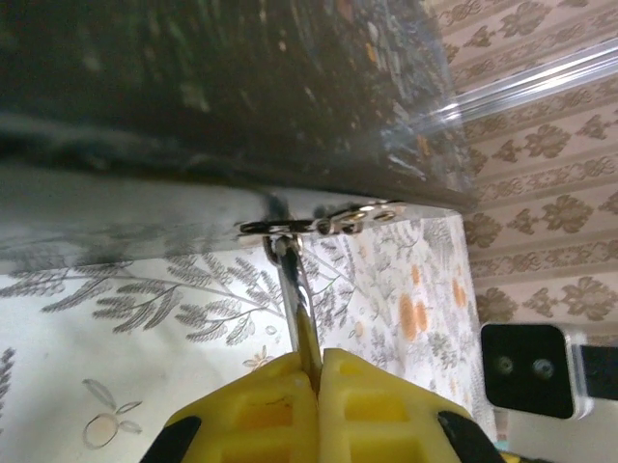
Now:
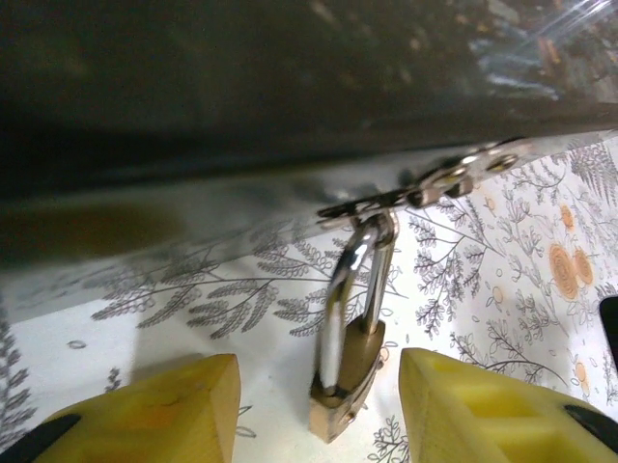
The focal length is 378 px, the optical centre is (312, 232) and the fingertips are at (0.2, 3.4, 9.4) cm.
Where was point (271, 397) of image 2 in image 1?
[162, 396]
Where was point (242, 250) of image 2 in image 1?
[157, 251]
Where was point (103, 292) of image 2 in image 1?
[14, 268]
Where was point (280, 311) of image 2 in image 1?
[181, 315]
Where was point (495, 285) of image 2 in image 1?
[358, 321]
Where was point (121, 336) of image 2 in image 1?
[22, 316]
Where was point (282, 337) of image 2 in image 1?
[179, 339]
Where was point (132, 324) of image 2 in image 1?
[37, 306]
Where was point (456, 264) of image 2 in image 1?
[331, 298]
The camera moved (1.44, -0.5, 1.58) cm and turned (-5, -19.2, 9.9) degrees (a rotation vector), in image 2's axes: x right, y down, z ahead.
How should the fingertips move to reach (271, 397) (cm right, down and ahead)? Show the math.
Match in image 1: (162, 396)
Lens distortion: small
With the camera's turn undone = (162, 396) rotated by (5, 19.2, -9.9) degrees = (322, 361)
Parallax in x = 322 − 271 = 51 px
Pixels from centre = 322 − 312 = 10 px
Depth = (focal length × move right − pixels from centre × move ahead) ÷ parallax = (378 × 1.44 − 10 × 1.58) ÷ 51 = (544.32 − 15.8) ÷ 51 = 528.52 ÷ 51 = 10.4 cm
Right of the camera = (x − centre x) × depth ÷ focal length = (271 − 312) × 10.4 ÷ 378 = -1.1 cm
Down from the camera = (y − centre y) × depth ÷ focal length = (397 − 232) × 10.4 ÷ 378 = 4.5 cm
Offset = (right, down, depth) − fingertips = (-1.1, 4.5, 10.4) − (0.2, 3.4, 9.4) = (-1.3, 1.1, 1.0) cm
Between the fingers? maybe
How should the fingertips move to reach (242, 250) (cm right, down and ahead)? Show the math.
Match in image 1: (157, 251)
Lens distortion: small
With the camera's turn undone = (157, 251) rotated by (5, 19.2, -9.9) degrees = (294, 232)
Parallax in x = 294 − 242 = 52 px
Pixels from centre = 294 − 312 = -18 px
Depth = (focal length × move right − pixels from centre × move ahead) ÷ parallax = (378 × 1.44 − (-18) × 1.58) ÷ 52 = (544.32 − (-28.44)) ÷ 52 = 572.76 ÷ 52 = 11.0 cm
Right of the camera = (x − centre x) × depth ÷ focal length = (242 − 312) × 11.0 ÷ 378 = -2.0 cm
Down from the camera = (y − centre y) × depth ÷ focal length = (250 − 232) × 11.0 ÷ 378 = 0.5 cm
Offset = (right, down, depth) − fingertips = (-2.0, 0.5, 11.0) − (0.2, 3.4, 9.4) = (-2.2, -2.9, 1.6) cm
Between the fingers? no
